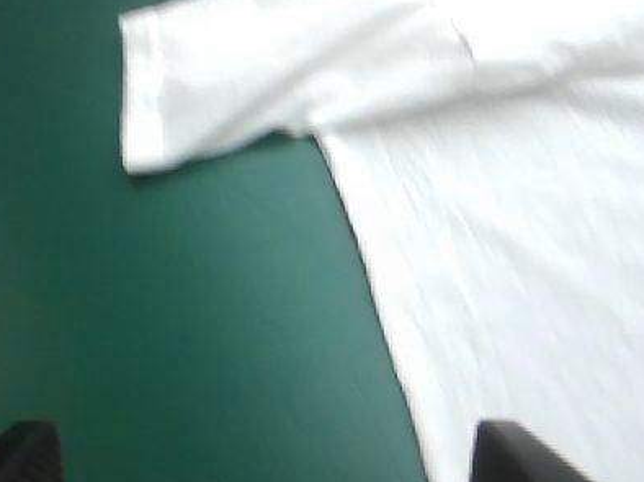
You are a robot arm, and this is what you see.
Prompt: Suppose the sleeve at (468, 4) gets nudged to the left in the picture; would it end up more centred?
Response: Yes.

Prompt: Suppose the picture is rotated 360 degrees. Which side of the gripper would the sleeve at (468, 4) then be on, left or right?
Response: Right.

